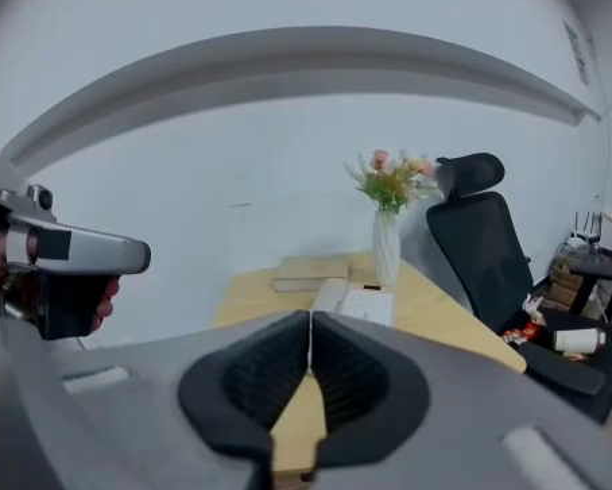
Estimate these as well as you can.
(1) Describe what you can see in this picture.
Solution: Your black gripper jaws point toward a light wooden table with a flower vase and some flat items on it, with a black office chair to the right and another handheld device on the left, against a white wall.
(2) For the spot at [158, 209] and the point seen at [357, 303], which is farther from the camera?
Solution: I think the spot at [158, 209].
(3) For this image, determine the depth of the spot at [264, 57]. (Unit: mm)
Solution: Depth: 512 mm.
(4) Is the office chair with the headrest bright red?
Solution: No, it's black.
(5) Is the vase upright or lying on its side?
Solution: The vase is standing upright.
